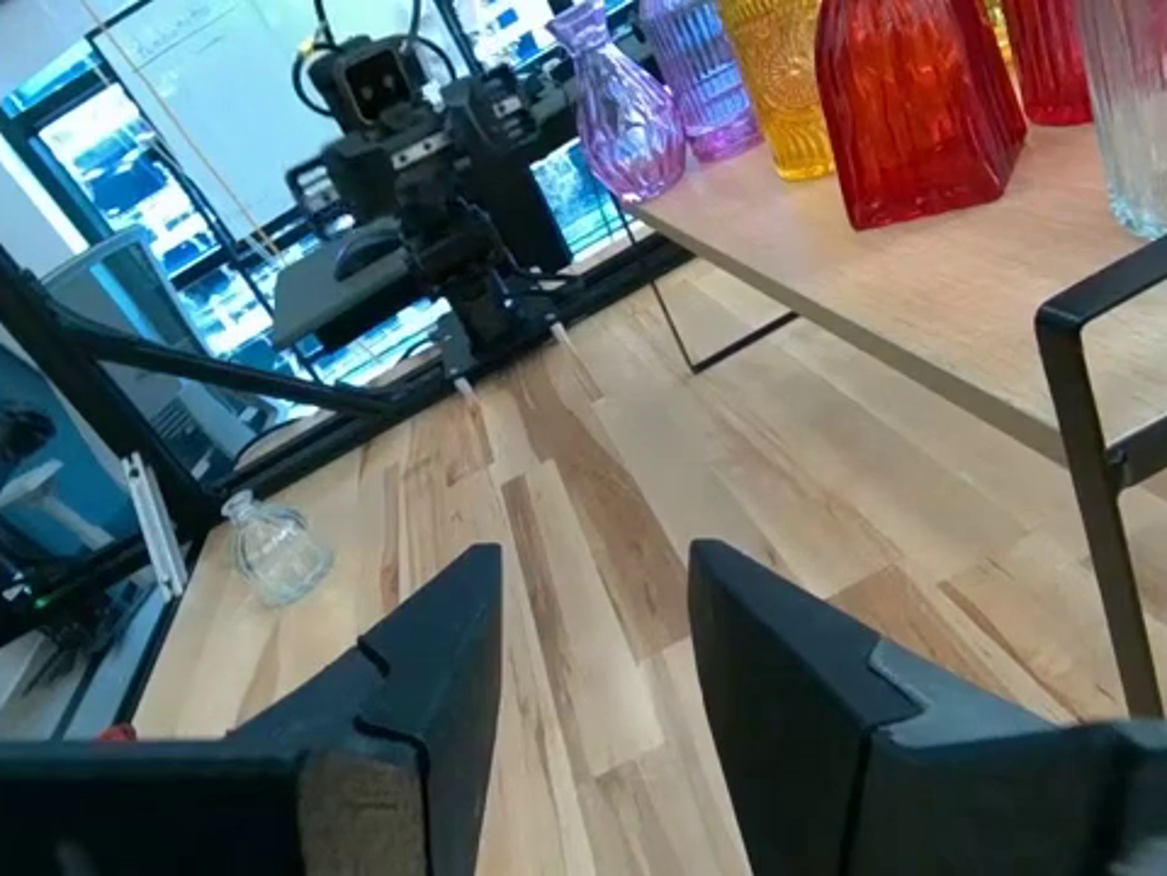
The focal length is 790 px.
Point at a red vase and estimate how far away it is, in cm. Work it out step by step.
Position in the image: (927, 125)
Edge pixels: (828, 119), (1006, 79)
Apparent span = sqrt((1006 - 828)**2 + (119 - 79)**2) = 182 px
True span ~ 6.0 cm
Depth = focal length * true span / apparent span = 790 * 6.0 / 182 = 26.0 cm
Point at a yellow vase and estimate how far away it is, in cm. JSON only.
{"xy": [803, 159], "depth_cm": 36.2}
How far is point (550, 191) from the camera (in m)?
1.133
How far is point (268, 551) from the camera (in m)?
0.606
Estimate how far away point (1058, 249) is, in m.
0.224
